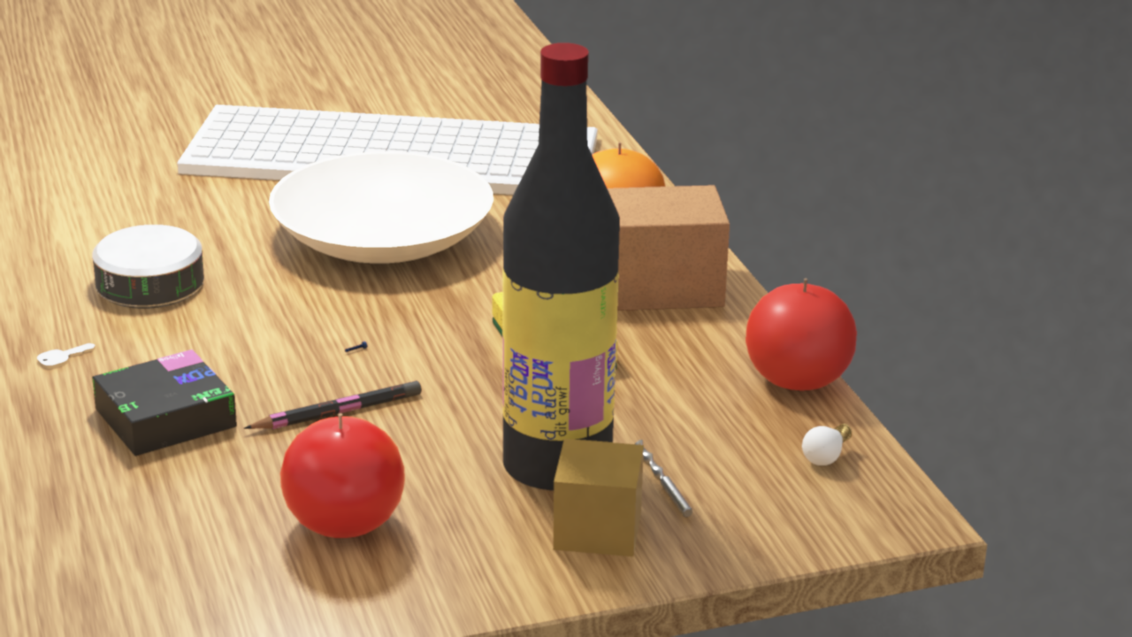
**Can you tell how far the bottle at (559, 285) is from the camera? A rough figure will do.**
About 4 ft

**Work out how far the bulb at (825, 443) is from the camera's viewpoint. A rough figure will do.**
About 5 ft

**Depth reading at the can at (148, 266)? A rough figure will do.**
About 5 ft

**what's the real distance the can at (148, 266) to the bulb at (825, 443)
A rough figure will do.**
About 2 ft

